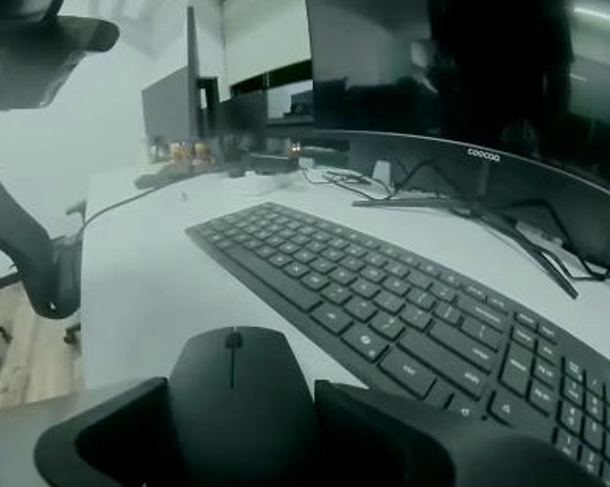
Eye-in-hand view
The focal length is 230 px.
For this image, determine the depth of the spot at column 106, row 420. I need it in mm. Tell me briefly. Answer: 45mm.
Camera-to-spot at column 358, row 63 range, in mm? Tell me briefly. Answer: Maybe 358mm.
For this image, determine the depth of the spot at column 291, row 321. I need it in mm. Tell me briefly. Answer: It's about 142mm away.
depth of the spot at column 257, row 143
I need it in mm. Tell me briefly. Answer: Roughly 819mm from the viewpoint.
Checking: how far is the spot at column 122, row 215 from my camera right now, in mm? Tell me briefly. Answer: I'd estimate 330mm.
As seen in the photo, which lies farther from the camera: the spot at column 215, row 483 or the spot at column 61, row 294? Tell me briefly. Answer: My answer is the spot at column 61, row 294.
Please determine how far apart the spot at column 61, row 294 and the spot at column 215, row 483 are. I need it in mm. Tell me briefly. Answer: 913mm
